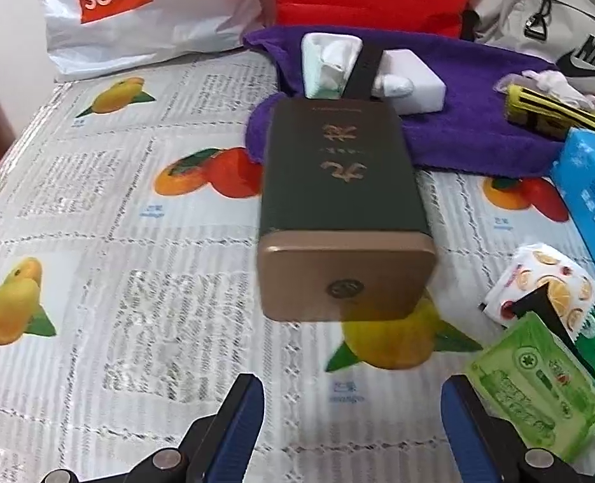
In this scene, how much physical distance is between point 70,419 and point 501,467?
0.20 metres

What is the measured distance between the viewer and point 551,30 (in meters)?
0.37

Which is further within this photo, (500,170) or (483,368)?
(500,170)

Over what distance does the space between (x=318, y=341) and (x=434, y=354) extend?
62 mm

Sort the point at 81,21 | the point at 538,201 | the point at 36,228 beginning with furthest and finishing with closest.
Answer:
1. the point at 81,21
2. the point at 538,201
3. the point at 36,228

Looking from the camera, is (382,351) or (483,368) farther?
(382,351)

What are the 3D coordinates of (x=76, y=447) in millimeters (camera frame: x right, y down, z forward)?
(-117, 98, 155)

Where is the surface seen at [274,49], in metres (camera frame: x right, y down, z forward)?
(-0.025, -0.173, 0.323)

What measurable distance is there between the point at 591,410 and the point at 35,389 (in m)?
0.29

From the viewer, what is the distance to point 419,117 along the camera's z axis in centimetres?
32.2

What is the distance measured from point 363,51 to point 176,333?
25.7 centimetres

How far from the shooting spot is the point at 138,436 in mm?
162

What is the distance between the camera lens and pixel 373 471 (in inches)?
6.05

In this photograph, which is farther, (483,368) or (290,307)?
(290,307)

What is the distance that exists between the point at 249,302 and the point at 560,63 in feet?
1.63

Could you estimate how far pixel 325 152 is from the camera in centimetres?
19.7

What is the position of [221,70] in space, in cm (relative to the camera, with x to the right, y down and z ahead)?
(-8.4, -18.0, 38.1)

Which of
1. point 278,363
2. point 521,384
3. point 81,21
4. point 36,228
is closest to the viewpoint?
point 521,384

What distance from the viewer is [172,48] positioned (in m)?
0.37

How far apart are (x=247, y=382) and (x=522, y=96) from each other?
32.5cm

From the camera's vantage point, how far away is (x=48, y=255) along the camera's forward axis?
0.23 m

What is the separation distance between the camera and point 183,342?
19.5 centimetres

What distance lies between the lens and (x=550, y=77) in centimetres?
30.4
